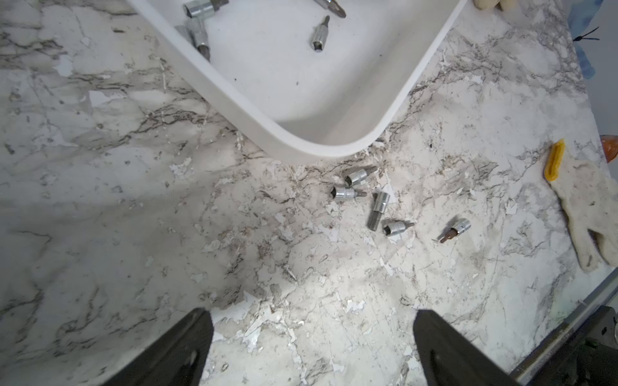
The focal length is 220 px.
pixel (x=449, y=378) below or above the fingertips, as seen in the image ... Below.
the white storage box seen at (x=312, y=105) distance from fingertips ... 0.151 metres.
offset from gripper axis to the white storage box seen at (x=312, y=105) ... Right: 0.001 metres / up: 0.070 metres.
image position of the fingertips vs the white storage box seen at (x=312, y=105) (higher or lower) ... Lower.
